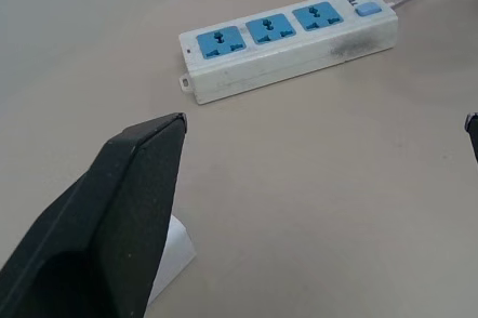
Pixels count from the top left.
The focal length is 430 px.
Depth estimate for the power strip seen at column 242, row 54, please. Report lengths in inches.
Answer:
12.6 inches.
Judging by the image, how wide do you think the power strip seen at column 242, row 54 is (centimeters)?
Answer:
5.9 centimeters.
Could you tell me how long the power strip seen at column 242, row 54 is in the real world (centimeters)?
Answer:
17.1 centimeters.
